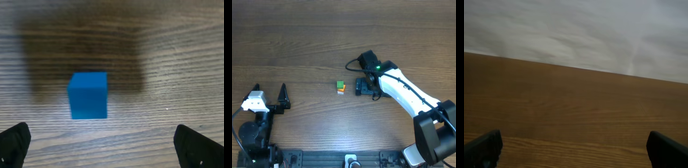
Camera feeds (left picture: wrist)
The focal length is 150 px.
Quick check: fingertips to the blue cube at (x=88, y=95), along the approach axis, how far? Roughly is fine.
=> Approx. 1 centimetre.
